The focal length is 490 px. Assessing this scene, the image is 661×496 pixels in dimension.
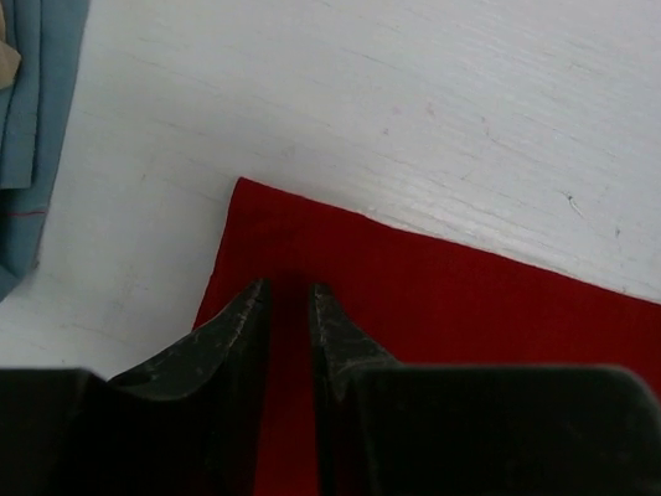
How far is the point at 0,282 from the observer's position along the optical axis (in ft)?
0.467

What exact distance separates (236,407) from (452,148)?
11.2 cm

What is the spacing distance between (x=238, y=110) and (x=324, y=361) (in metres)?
0.102

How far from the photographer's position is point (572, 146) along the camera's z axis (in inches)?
6.34

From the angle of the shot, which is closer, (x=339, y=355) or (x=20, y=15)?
(x=339, y=355)

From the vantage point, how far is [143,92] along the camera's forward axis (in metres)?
0.158

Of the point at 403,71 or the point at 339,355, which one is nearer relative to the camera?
the point at 339,355

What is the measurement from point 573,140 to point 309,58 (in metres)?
0.090

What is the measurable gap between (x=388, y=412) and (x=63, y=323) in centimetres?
15.9

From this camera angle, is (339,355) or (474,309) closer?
(339,355)

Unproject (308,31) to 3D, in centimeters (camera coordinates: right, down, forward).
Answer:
(-0.7, -7.1, 15.8)

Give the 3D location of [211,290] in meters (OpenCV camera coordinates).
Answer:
(-0.040, 0.014, 0.160)

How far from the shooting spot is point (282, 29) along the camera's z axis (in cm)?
15.8

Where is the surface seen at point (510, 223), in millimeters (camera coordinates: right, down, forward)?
(59, -8, 162)

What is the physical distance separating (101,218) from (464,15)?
0.452 feet

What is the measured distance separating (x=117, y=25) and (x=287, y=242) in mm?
93

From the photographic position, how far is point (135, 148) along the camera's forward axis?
0.521 feet

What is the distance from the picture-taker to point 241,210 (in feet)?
0.522

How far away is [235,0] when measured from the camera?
15.7 cm

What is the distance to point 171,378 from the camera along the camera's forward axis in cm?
7.4

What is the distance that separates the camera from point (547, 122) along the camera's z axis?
6.32 inches
